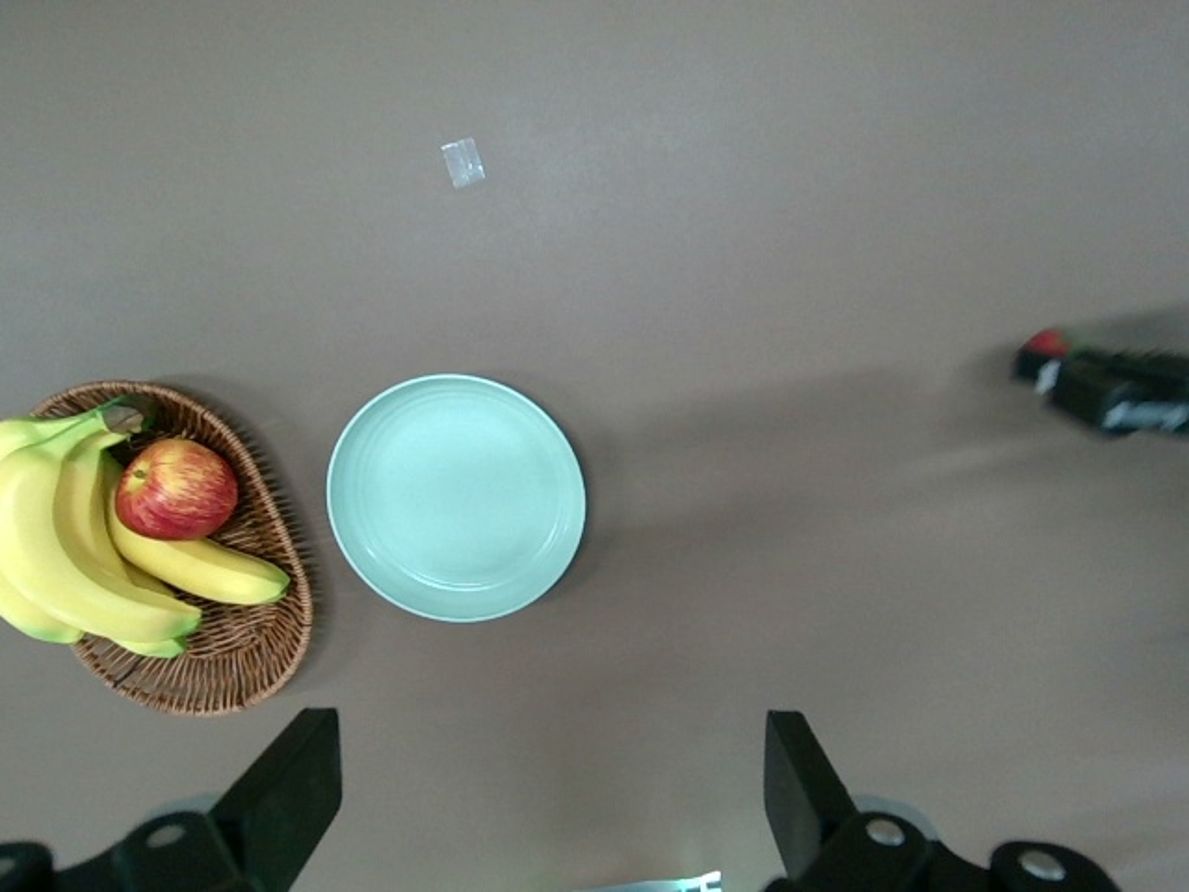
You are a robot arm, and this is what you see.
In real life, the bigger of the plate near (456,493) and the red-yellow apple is the plate.
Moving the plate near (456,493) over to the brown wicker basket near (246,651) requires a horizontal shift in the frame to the left.
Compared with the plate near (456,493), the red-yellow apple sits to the left in the photo.
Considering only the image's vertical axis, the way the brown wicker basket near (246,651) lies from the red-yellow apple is down.
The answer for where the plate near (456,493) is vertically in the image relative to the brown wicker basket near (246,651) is up.
